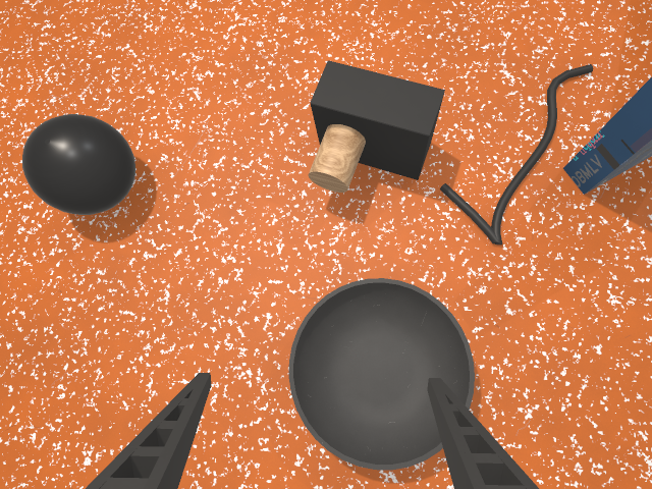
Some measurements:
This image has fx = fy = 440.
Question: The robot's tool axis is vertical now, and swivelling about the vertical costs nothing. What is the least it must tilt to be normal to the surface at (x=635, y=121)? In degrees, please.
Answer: 90°

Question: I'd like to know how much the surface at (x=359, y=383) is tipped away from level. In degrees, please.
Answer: 0°

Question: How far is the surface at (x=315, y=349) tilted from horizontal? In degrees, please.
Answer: 46°

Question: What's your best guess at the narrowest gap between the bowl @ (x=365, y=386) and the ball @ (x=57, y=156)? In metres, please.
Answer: 0.169 m

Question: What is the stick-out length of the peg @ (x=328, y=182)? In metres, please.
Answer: 0.038 m

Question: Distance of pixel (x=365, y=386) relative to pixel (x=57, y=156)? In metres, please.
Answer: 0.260 m

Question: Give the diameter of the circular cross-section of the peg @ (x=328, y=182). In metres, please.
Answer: 0.030 m

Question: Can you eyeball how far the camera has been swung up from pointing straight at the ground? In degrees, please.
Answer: 16°

